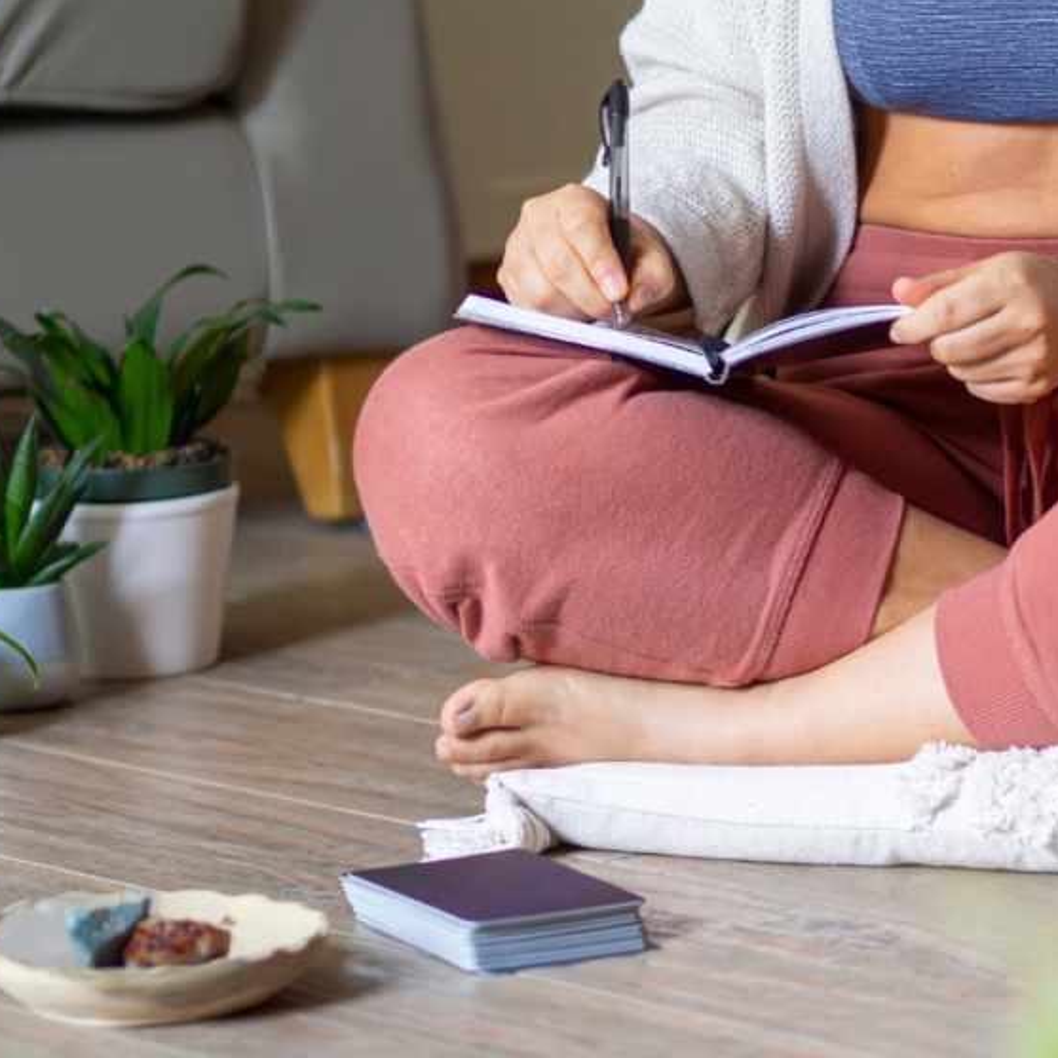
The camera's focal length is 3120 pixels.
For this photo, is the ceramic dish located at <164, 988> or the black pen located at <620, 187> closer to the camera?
Going with the ceramic dish.
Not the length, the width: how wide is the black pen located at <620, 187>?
Something like 0.01m.
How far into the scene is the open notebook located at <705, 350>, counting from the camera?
I'd say 1.52m.
